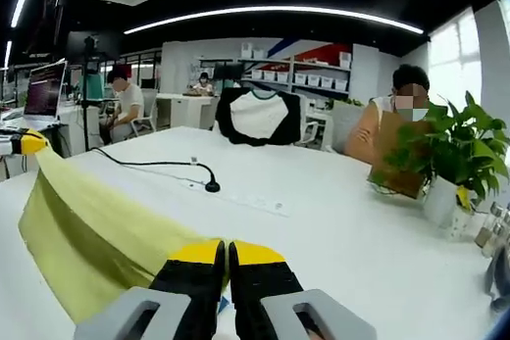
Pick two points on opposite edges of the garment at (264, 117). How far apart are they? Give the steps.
Actual span ≈ 45.6 cm
Endpoints: (216, 117), (300, 117)
Apparent span = 300 - 216 = 84 px
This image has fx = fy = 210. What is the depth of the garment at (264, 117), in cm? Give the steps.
Depth = focal length · actual span / apparent span = 210 · 45.6 / 84 = 114.0 cm
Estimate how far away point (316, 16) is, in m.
3.552
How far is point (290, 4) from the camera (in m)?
2.958
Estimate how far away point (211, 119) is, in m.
4.167
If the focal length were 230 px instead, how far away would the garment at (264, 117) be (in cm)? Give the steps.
Depth = focal length · actual span / apparent span = 230 · 45.6 / 84 = 124.9 cm
